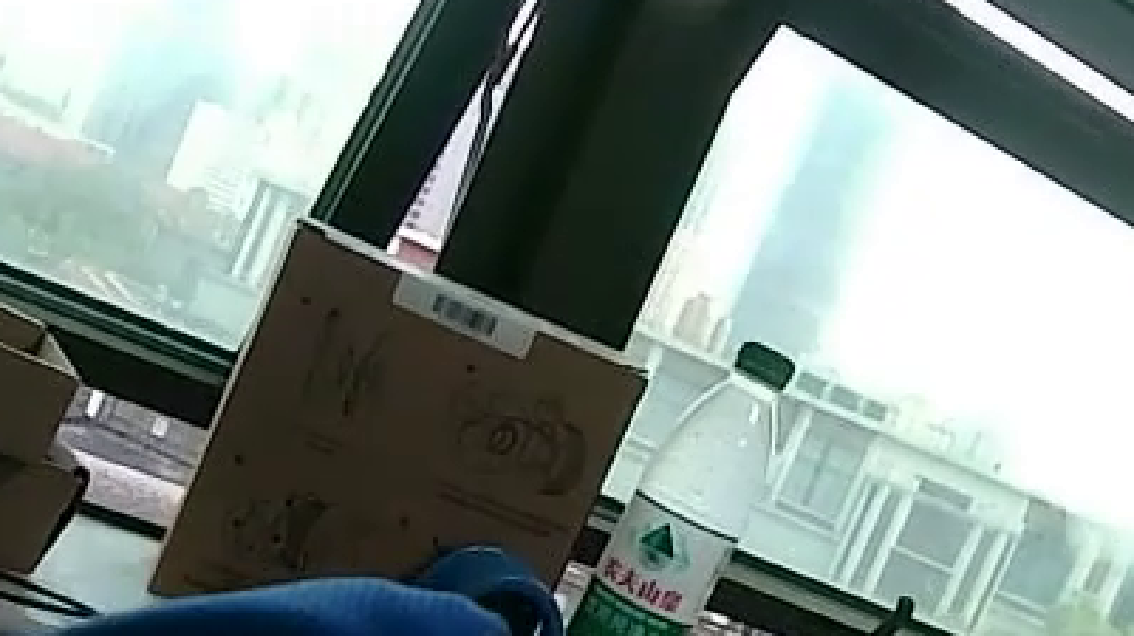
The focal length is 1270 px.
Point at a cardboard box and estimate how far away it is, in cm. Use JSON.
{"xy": [397, 442], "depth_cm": 59.8}
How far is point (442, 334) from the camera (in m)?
0.593
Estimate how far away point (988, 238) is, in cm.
90.3
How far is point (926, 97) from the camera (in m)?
0.773
